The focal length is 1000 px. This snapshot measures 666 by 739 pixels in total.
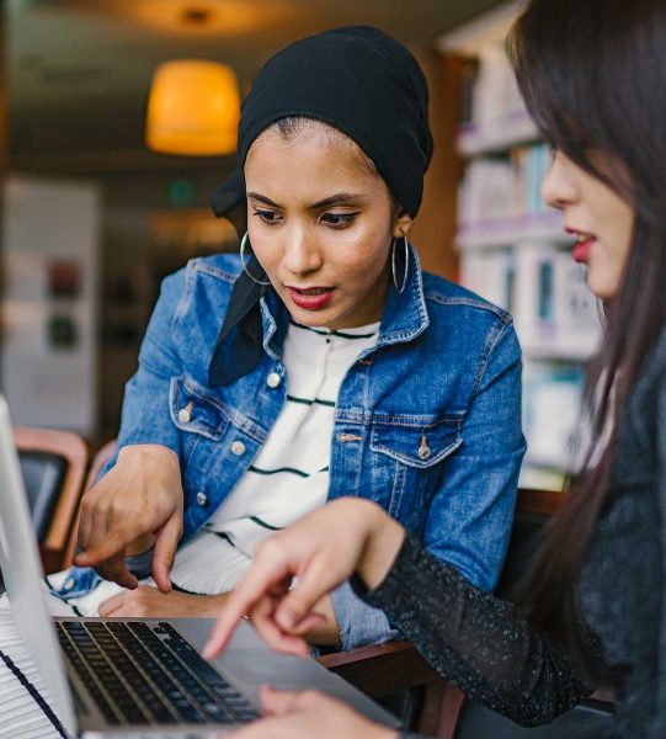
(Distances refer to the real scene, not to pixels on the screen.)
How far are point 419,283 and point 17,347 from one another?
7526 millimetres

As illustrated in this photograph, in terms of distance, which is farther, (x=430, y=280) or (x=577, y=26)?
(x=430, y=280)

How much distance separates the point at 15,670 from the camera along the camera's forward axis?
3.31ft

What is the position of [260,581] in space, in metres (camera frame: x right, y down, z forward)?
(-0.06, 0.17, 0.78)

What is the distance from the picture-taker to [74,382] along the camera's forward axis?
851 cm

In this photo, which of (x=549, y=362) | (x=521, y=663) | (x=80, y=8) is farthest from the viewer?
(x=80, y=8)

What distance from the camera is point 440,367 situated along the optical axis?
1335mm

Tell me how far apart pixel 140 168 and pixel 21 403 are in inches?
157

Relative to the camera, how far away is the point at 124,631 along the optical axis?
3.43 feet

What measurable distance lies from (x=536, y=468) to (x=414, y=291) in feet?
8.27

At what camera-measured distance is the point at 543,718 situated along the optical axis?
1.09m

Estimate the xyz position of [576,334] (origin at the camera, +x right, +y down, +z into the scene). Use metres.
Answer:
(0.84, -0.12, 3.44)

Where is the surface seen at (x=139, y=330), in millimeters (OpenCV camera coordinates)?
(-2238, -449, 11594)

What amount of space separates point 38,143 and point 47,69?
3.02m

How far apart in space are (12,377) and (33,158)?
362 cm

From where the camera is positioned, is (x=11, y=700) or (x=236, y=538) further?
(x=236, y=538)

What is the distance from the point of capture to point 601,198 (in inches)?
33.5

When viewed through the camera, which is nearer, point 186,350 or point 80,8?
point 186,350

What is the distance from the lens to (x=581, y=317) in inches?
135

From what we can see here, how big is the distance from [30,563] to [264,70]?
715mm

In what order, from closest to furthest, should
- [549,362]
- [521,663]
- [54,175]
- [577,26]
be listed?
[577,26] < [521,663] < [549,362] < [54,175]

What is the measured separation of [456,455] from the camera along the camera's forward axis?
1.32 metres

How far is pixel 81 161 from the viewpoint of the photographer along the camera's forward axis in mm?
11117
